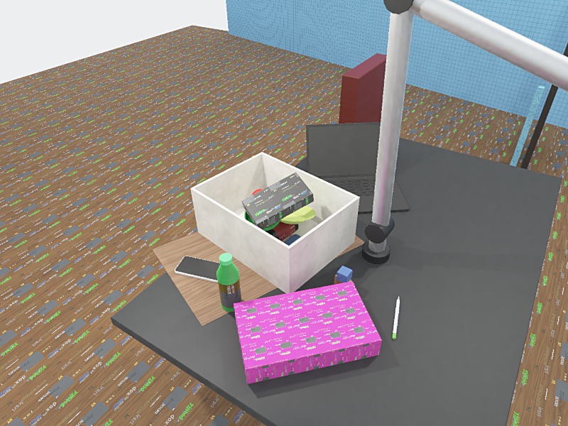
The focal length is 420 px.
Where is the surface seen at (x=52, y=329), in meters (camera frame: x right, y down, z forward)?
(-1.085, 0.543, 1.970)

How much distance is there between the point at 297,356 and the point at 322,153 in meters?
0.846

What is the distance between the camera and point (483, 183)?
1.570 m

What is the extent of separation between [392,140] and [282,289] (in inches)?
19.06

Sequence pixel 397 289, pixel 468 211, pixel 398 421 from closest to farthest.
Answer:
pixel 398 421, pixel 397 289, pixel 468 211

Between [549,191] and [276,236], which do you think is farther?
[549,191]

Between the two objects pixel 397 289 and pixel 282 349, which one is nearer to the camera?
pixel 282 349

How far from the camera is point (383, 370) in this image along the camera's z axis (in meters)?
0.958

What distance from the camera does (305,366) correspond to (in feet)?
3.106

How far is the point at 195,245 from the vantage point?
4.297 ft

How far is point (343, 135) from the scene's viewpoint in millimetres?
1560

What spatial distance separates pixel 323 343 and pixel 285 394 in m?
0.137

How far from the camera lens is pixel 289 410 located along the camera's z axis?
886mm

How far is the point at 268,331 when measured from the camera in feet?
3.204

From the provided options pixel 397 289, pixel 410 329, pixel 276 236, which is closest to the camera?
pixel 410 329

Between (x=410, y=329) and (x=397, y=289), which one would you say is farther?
(x=397, y=289)

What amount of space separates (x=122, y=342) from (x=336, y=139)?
1.311 metres

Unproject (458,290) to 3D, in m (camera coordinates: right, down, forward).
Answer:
(0.475, 0.212, 1.147)

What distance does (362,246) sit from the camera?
1.298 metres

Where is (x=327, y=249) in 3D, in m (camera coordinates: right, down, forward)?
(0.124, 0.104, 1.197)

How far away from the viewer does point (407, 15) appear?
855 mm

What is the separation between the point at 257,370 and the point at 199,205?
548 mm

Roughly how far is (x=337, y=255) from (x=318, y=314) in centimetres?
28.4
